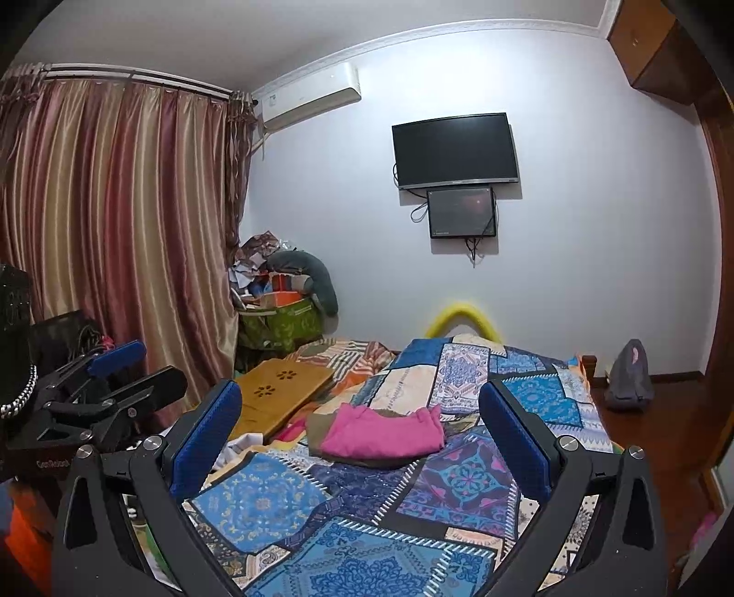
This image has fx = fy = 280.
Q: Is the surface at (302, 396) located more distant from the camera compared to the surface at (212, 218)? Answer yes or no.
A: No.
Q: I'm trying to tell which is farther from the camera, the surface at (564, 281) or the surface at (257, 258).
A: surface at (257, 258)
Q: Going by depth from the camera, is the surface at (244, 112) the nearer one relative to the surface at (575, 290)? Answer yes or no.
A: No.
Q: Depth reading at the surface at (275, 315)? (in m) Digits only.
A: 1.8
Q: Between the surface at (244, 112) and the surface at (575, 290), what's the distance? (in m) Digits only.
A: 2.9
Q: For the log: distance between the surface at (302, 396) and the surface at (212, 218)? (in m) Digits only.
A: 1.6
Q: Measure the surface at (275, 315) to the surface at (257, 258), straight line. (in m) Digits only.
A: 0.6
